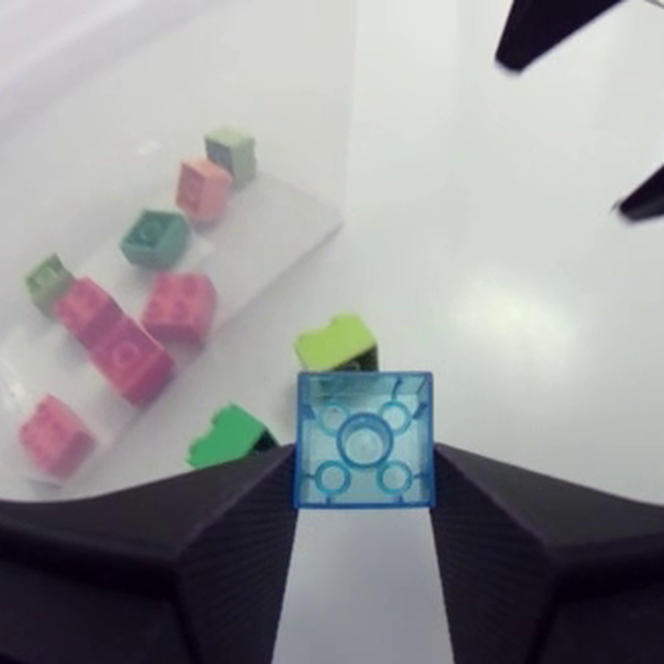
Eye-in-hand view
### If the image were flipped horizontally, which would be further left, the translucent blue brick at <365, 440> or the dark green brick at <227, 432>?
The translucent blue brick

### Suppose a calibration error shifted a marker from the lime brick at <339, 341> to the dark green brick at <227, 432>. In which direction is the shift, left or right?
Left

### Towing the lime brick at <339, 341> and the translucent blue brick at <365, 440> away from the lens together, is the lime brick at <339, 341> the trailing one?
No

